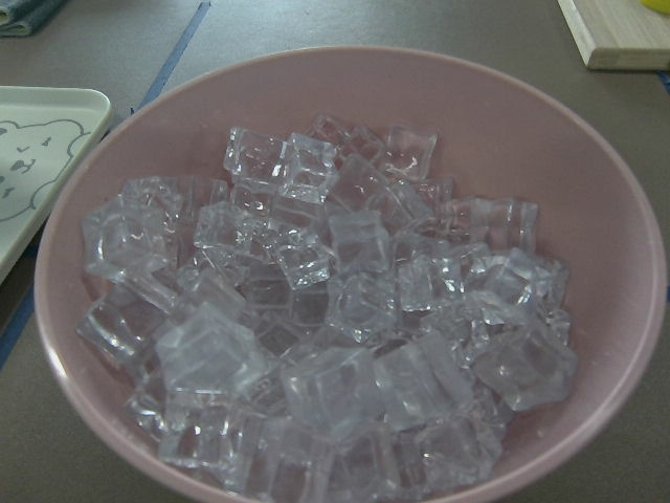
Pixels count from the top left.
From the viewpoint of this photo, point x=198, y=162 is 22.8 cm away.
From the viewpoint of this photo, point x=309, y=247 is 19.5 cm away.
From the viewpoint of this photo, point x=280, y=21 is 45.0 cm away.
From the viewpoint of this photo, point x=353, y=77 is 23.2 cm away.
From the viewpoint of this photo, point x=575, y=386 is 15.9 cm away.
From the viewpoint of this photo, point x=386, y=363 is 16.4 cm away.
